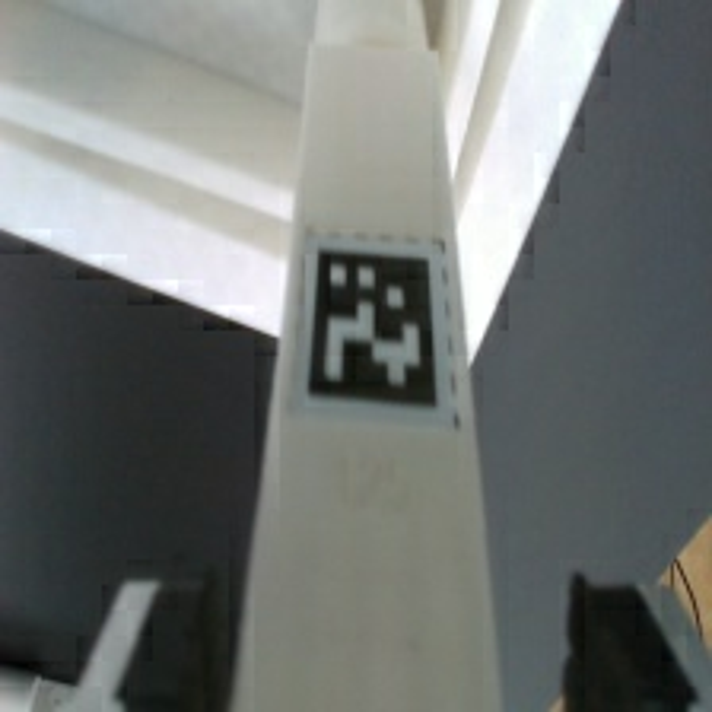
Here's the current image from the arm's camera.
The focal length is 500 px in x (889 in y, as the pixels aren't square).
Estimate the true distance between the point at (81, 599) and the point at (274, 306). 22.7 cm
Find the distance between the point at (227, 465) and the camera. 24.6 cm
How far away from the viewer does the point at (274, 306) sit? 15.3 cm
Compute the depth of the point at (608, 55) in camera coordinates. 15.7 cm
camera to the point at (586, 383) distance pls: 21.9 cm
